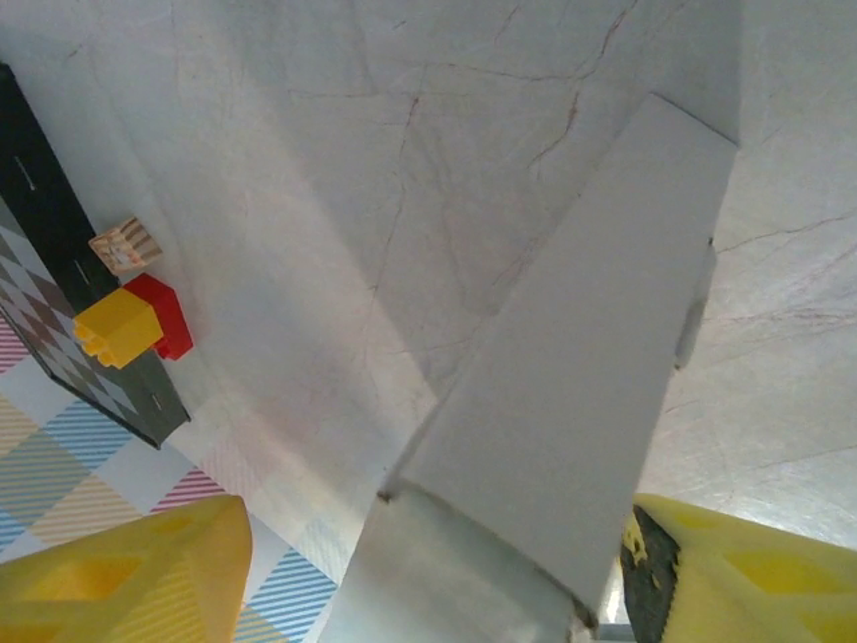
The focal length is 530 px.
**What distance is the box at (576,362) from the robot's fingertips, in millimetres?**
The Euclidean distance from the gripper fingertips to the box at (576,362) is 38 mm.

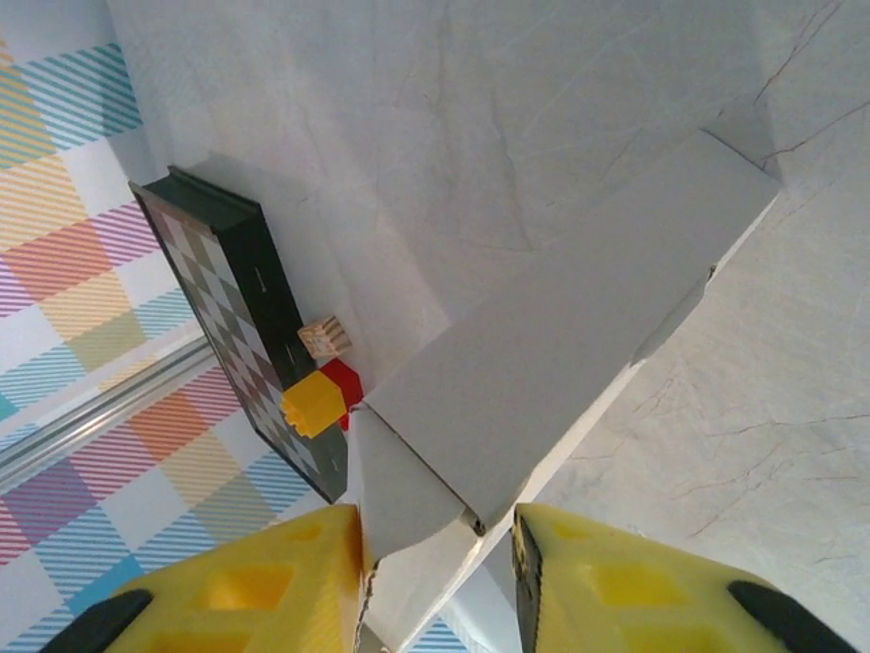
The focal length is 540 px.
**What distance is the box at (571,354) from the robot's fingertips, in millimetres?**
The Euclidean distance from the gripper fingertips to the box at (571,354) is 40 mm.

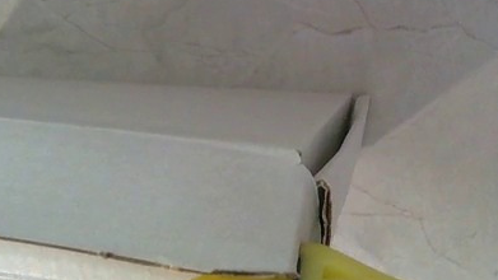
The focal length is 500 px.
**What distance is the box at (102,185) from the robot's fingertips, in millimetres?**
The Euclidean distance from the gripper fingertips to the box at (102,185) is 39 mm.

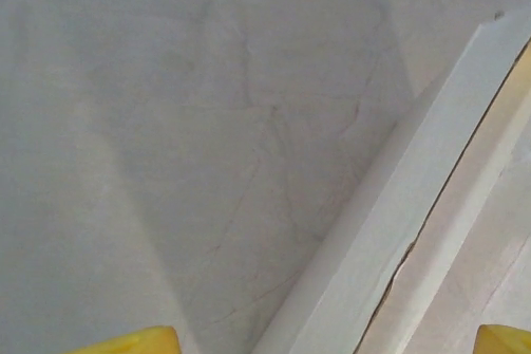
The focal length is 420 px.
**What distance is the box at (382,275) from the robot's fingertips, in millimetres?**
The Euclidean distance from the gripper fingertips to the box at (382,275) is 43 mm.

